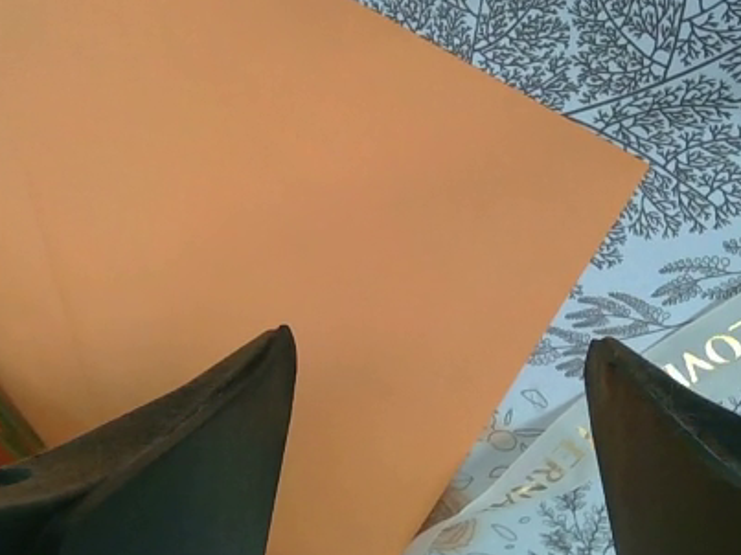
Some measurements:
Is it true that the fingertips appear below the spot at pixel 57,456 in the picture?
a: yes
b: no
b
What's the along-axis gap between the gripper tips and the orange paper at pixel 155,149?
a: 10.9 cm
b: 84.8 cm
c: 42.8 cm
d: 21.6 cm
a
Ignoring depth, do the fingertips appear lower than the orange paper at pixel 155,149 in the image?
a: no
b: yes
b
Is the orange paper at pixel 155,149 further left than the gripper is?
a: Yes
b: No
a
